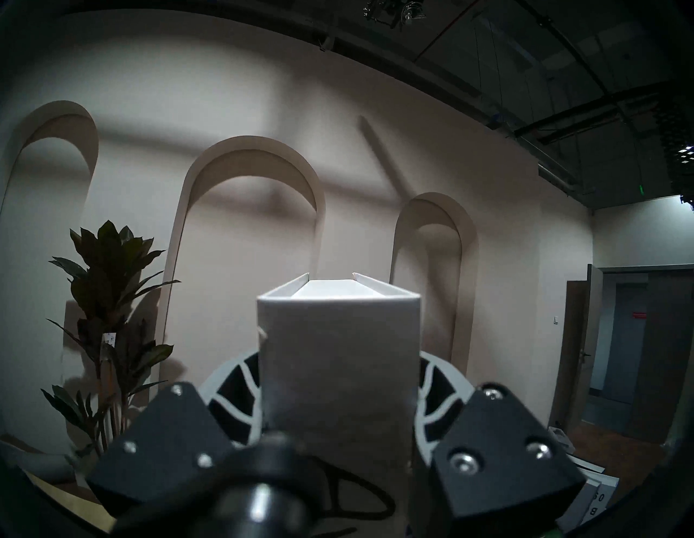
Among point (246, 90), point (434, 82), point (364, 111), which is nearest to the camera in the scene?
point (246, 90)

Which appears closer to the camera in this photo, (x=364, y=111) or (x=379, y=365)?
(x=379, y=365)

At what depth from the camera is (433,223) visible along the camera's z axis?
6.935 ft

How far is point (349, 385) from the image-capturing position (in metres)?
0.09

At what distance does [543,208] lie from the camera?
2754mm

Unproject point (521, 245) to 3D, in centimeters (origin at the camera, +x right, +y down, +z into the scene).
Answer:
(163.1, -19.5, 222.5)

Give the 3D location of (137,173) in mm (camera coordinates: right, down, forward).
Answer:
(-1050, -486, 1218)

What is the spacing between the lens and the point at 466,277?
2.09 metres

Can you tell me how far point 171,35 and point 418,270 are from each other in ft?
7.65

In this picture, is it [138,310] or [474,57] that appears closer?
[138,310]

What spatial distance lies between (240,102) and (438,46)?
10.743 feet

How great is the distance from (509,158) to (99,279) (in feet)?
10.00

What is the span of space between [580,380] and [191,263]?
410.1 cm

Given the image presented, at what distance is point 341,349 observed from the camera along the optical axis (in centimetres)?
8.5

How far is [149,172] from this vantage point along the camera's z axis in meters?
1.24

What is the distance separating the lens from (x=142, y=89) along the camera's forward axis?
4.007 ft

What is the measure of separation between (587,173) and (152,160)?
5073 mm

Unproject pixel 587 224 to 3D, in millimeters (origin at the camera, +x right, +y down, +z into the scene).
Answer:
(3481, -596, 3167)

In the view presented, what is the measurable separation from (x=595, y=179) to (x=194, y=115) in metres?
5.05

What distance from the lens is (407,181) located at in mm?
1807

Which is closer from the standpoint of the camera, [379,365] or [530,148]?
[379,365]

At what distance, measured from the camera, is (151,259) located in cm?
107.7

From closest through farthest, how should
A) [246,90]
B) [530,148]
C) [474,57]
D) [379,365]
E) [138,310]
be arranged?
1. [379,365]
2. [138,310]
3. [246,90]
4. [530,148]
5. [474,57]
